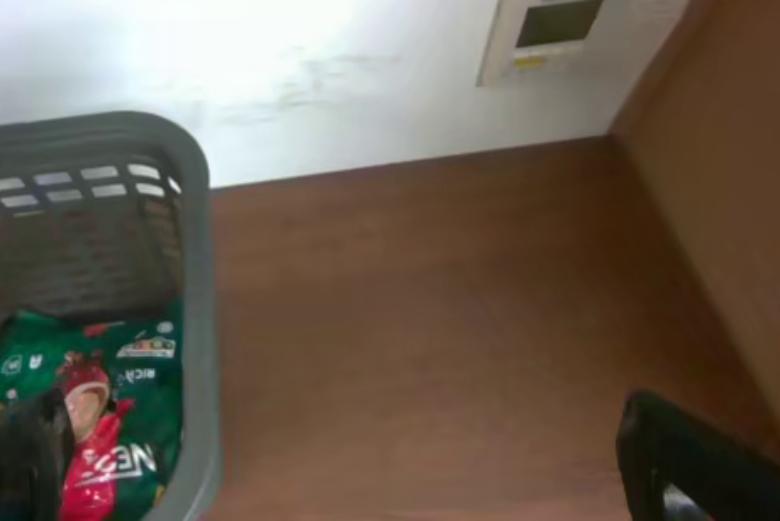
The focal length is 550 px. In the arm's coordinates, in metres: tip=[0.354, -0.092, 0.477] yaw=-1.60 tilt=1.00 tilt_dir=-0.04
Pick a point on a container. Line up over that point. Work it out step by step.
Container: at (29, 216)
Where the gripper would land: below the image
Error right in the image ≈ -0.259 m
Error up in the image ≈ 0.223 m
Image right, in the arm's axes = (cos(yaw), sin(yaw)) = (cos(-1.60), sin(-1.60)) = (-0.029, -1.000)
Image up, in the arm's axes = (-sin(yaw), cos(yaw)) = (1.000, -0.029)
Move = error right · image right + error up · image up = -0.259 · (-0.029, -1.000) + 0.223 · (1.000, -0.029) = (0.231, 0.253) m
Target = tip + move = (0.354, -0.092) + (0.231, 0.253) = (0.585, 0.161) m
Length of the move = √(0.231² + 0.253²) = 0.343 m
Lined up to begin with (within 0.02 m)? 0.343 ≥ 0.02, so no
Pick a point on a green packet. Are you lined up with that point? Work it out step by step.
Green packet: at (129, 377)
Where the gripper would land: below the image
Error right in the image ≈ -0.175 m
Error up in the image ≈ 0.113 m
Image right, in the arm's axes = (cos(yaw), sin(yaw)) = (cos(-1.60), sin(-1.60)) = (-0.029, -1.000)
Image up, in the arm's axes = (-sin(yaw), cos(yaw)) = (1.000, -0.029)
Move = error right · image right + error up · image up = -0.175 · (-0.029, -1.000) + 0.113 · (1.000, -0.029) = (0.118, 0.172) m
Target = tip + move = (0.354, -0.092) + (0.118, 0.172) = (0.472, 0.080) m
Length of the move = √(0.118² + 0.172²) = 0.209 m
Lined up (within 0.02 m)? 0.209 ≥ 0.02, so no
